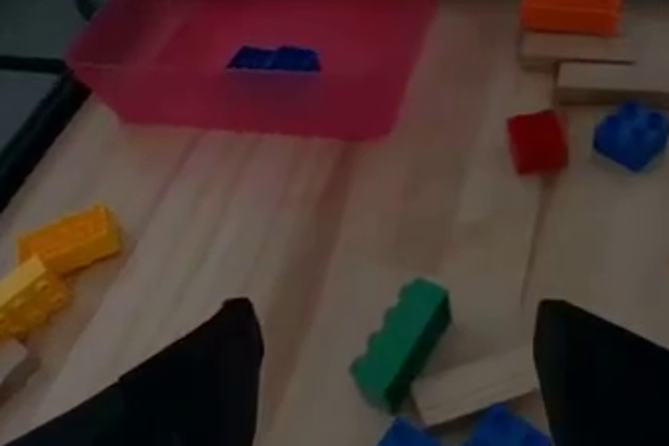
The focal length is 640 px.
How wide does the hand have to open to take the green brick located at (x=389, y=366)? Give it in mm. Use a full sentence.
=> The width of the green brick located at (x=389, y=366) is 31 mm.
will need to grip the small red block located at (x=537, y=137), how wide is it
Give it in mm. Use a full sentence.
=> The width across the small red block located at (x=537, y=137) works out to 33 mm.
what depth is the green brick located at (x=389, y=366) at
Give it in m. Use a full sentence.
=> From the viewpoint of this photo, the green brick located at (x=389, y=366) is 0.309 m away.
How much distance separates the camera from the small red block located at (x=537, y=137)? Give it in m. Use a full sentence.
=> The estimated depth of the small red block located at (x=537, y=137) from the camera is 0.392 m.
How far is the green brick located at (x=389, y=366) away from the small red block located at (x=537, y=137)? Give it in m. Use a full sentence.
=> The distance of the green brick located at (x=389, y=366) from the small red block located at (x=537, y=137) is about 0.176 m.
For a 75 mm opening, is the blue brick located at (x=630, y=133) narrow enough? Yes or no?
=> yes
